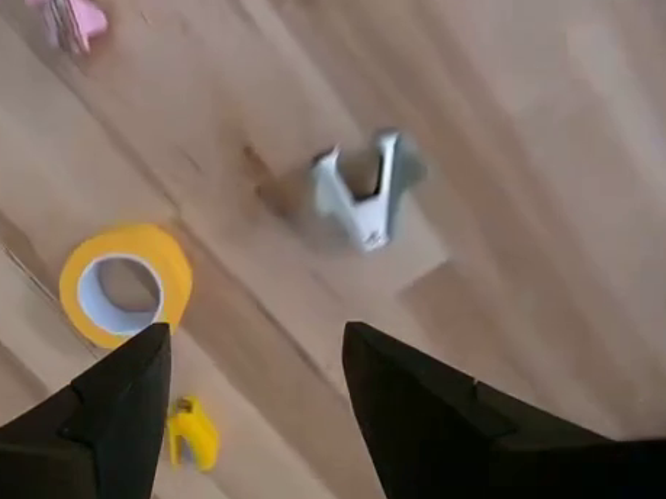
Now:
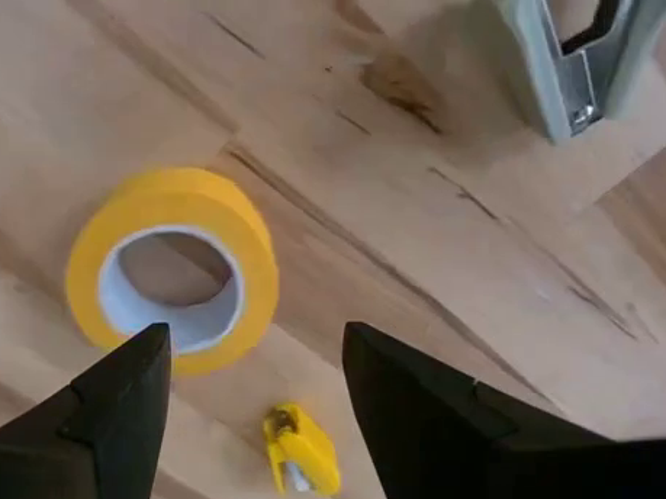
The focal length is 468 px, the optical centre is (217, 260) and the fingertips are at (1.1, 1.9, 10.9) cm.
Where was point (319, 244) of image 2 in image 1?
[223, 289]
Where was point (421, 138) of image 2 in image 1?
[288, 235]
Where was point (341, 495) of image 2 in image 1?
[214, 470]
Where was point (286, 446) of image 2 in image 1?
[180, 422]
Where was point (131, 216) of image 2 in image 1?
[106, 244]
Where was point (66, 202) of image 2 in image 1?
[72, 232]
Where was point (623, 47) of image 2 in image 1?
[390, 205]
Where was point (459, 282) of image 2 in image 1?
[312, 332]
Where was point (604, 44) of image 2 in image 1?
[379, 202]
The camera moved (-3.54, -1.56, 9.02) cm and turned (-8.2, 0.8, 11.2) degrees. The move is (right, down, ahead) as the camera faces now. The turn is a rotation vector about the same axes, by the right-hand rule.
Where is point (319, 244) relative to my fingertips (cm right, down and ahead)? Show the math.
Same point in image 1: (223, 289)
Lens distortion: small
Corrected for the turn = (223, 289) rotated by (8.2, -0.8, -11.2) degrees = (215, 221)
Parallax in x = 215 - 319 = -104 px
Pixels from centre = 215 - 217 = -2 px
Depth = (focal length · move right - pixels from centre · move ahead) / parallax = (468 · (-3.54) - (-2) · 9.02) / (-104) = (-1656.72 - (-18.04)) / (-104) = -1638.68 / (-104) = 15.8 cm
Right of the camera = (x - centre x) · depth / focal length = (319 - 217) · 15.8 / 468 = 3.4 cm
Down from the camera = (y - centre y) · depth / focal length = (244 - 260) · 15.8 / 468 = -0.5 cm
Offset = (right, down, depth) - fingertips = (3.4, -0.5, 15.8) - (1.1, 1.9, 10.9) = (2.3, -2.4, 4.9) cm
If I closed now, would that point be between the fingertips? no
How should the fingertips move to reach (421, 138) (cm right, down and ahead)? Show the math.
Same point in image 1: (288, 235)
Lens distortion: small
Corrected for the turn = (288, 235) rotated by (8.2, -0.8, -11.2) degrees = (270, 154)
Parallax in x = 270 - 421 = -151 px
Pixels from centre = 270 - 217 = 53 px
Depth = (focal length · move right - pixels from centre · move ahead) / parallax = (468 · (-3.54) - 53 · 9.02) / (-151) = (-1656.72 - 478.06) / (-151) = -2134.78 / (-151) = 14.1 cm
Right of the camera = (x - centre x) · depth / focal length = (421 - 217) · 14.1 / 468 = 6.1 cm
Down from the camera = (y - centre y) · depth / focal length = (138 - 260) · 14.1 / 468 = -3.7 cm
Offset = (right, down, depth) - fingertips = (6.1, -3.7, 14.1) - (1.1, 1.9, 10.9) = (5.0, -5.6, 3.2) cm
If I closed now, would that point be between the fingertips? no
